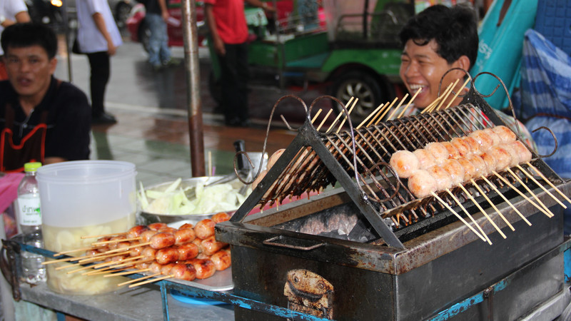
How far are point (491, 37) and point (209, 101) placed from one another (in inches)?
293

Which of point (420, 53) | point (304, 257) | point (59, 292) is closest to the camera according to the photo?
point (304, 257)

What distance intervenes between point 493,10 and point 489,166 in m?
2.45

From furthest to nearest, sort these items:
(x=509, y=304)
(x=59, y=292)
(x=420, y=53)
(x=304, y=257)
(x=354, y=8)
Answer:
(x=354, y=8) > (x=420, y=53) > (x=59, y=292) > (x=509, y=304) > (x=304, y=257)

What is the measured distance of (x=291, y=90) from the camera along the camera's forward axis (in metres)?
10.2

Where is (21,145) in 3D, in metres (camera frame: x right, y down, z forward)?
(-1.88, -0.10, 4.00)

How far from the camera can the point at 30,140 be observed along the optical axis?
397 centimetres

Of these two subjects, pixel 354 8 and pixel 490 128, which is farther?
pixel 354 8

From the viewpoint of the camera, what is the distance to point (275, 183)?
2.25m

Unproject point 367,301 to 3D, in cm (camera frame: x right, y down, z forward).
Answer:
(28, 48, 193)

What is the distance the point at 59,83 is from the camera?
13.6 feet

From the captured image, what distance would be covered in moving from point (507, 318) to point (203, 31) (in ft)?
27.9

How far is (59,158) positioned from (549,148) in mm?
3320

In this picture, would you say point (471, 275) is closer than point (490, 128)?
Yes

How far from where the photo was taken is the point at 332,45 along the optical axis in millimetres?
8867

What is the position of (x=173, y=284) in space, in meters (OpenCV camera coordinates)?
(-0.50, 0.55, 2.49)

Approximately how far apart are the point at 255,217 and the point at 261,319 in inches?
16.4

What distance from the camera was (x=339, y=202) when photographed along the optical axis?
2.75 meters

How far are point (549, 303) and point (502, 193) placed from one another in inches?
21.7

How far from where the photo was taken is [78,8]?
9.07m

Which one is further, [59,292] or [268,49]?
[268,49]

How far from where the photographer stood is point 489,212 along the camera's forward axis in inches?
86.8

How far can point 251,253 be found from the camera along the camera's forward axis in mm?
2199
